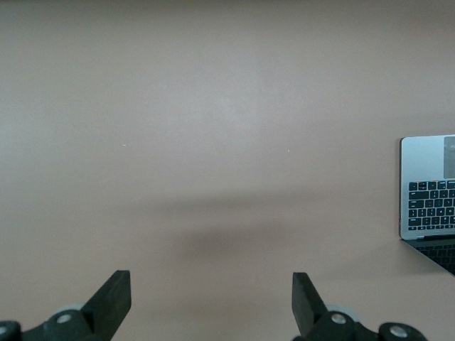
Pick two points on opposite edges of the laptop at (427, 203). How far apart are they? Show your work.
Actual span ≈ 23.1 cm
Edge pixels: (427, 136), (427, 256)
Span in the image = 256 − 136 = 120 px
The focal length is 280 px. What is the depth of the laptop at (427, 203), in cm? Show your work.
Depth = focal length × actual span ÷ span in the image = 280 × 23.1 ÷ 120 = 53.9 cm
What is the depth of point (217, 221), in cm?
56.4
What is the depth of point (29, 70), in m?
0.533
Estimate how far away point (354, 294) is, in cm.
58.0
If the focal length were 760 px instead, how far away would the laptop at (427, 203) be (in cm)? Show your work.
Depth = focal length × actual span ÷ span in the image = 760 × 23.1 ÷ 120 = 146.3 cm
